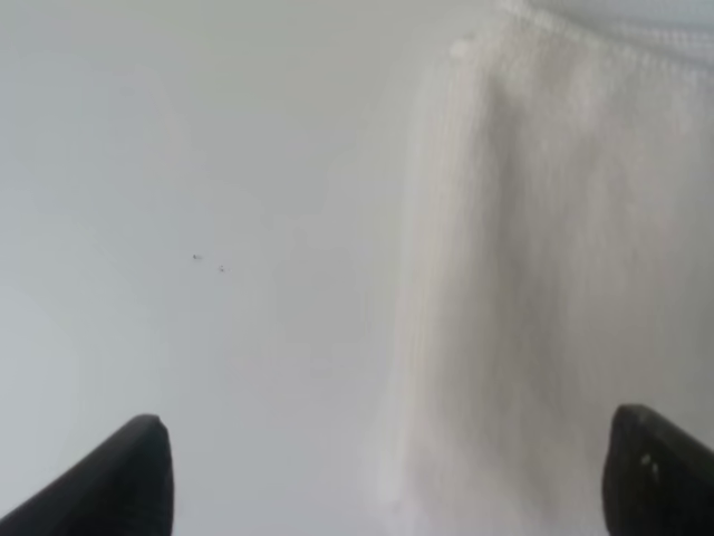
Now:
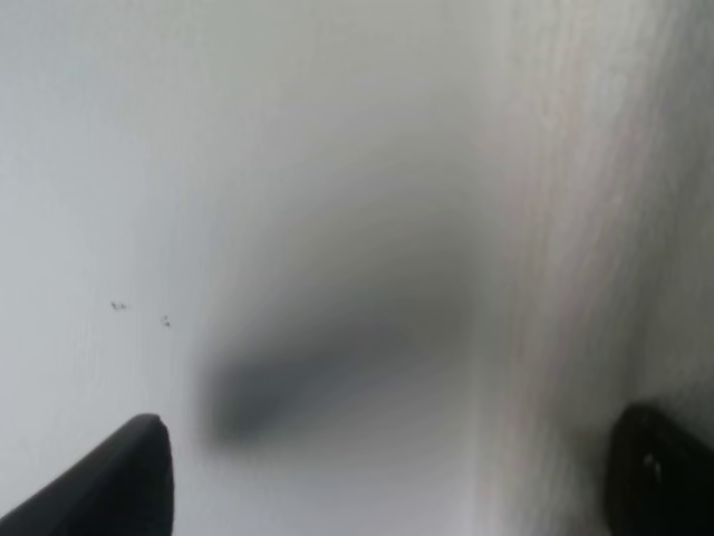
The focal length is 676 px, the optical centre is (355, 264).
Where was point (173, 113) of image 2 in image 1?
[243, 143]
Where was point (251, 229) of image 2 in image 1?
[273, 207]
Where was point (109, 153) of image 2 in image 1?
[205, 160]
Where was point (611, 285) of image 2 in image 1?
[457, 239]
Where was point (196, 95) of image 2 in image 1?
[256, 135]
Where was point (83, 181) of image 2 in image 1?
[187, 173]
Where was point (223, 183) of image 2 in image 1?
[262, 181]
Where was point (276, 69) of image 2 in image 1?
[298, 127]
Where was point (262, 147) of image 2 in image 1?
[286, 165]
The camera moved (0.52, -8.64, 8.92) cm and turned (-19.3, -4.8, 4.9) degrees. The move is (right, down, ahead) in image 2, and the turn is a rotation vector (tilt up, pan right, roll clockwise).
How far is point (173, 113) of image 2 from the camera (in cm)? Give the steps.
Same point in image 1: (243, 143)
Lens distortion: small
With the camera's turn undone = (243, 143) rotated by (19.3, 4.8, -4.9) degrees = (269, -105)
Parallax in y = -105 − 113 = -218 px
Pixels from centre = -105 − 264 = -369 px
Depth = (focal length × move down − pixels from centre × move ahead) / parallax = (676 × (-8.64) − (-369) × 8.92) / (-218) = (-5840.64 − (-3291.48)) / (-218) = -2549.16 / (-218) = 11.7 cm
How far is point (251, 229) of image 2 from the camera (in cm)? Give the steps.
Same point in image 1: (273, 207)
Lens distortion: small
With the camera's turn undone = (273, 207) rotated by (19.3, 4.8, -4.9) degrees = (310, -31)
Parallax in y = -31 − 229 = -260 px
Pixels from centre = -31 − 264 = -295 px
Depth = (focal length × move down − pixels from centre × move ahead) / parallax = (676 × (-8.64) − (-295) × 8.92) / (-260) = (-5840.64 − (-2631.4)) / (-260) = -3209.24 / (-260) = 12.3 cm
